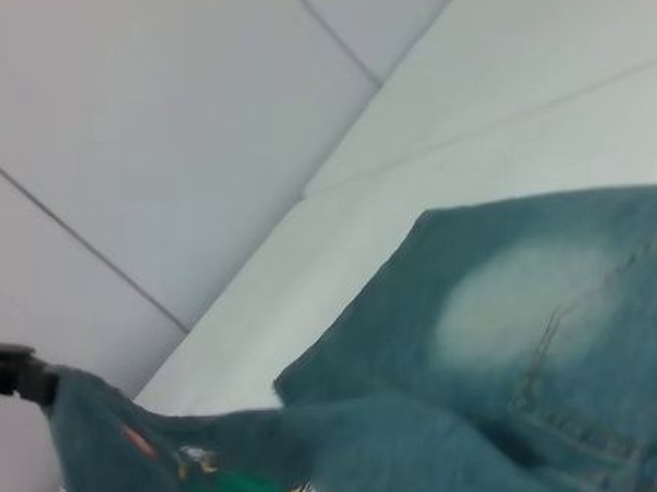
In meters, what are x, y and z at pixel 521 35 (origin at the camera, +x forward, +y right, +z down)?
(0.888, 0.188, -0.204)

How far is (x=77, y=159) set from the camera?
972 mm

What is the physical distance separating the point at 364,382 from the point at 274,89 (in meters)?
0.57

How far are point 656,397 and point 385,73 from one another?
85.9 cm

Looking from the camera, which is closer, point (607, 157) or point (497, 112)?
point (607, 157)

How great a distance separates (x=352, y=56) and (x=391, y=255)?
49.2 centimetres

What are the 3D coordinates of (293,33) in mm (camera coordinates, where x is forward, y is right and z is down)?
(1101, -41, -252)

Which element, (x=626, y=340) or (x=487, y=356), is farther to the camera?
(x=487, y=356)

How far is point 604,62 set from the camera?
684mm

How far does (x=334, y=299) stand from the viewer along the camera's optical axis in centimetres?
74.8

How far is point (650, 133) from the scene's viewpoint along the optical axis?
0.56 metres

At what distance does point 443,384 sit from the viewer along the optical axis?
19.80 inches

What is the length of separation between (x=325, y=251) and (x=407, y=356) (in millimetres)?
294

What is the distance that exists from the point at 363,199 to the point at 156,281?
26.5cm

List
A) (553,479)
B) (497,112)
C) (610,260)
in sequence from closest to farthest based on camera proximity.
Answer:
(553,479) → (610,260) → (497,112)

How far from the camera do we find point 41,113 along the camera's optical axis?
95.7cm

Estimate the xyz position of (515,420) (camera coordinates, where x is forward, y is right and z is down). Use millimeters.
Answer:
(415, 86, 80)

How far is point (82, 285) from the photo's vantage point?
38.03 inches

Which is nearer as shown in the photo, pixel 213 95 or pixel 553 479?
pixel 553 479

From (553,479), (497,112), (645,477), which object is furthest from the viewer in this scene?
(497,112)

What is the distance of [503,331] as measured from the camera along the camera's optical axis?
1.623 ft

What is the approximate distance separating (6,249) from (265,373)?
13.47 inches

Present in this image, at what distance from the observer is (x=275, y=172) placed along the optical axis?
107.8 centimetres
